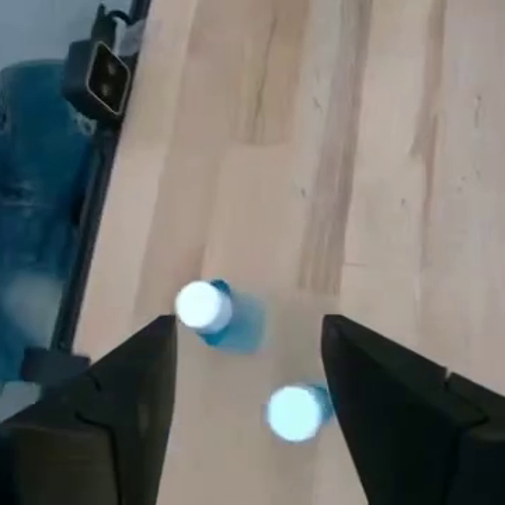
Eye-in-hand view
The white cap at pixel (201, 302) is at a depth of 22.1 centimetres.
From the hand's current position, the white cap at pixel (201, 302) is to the left.
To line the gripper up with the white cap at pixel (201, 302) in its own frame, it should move 1.3 centimetres left and 4.3 centimetres down.
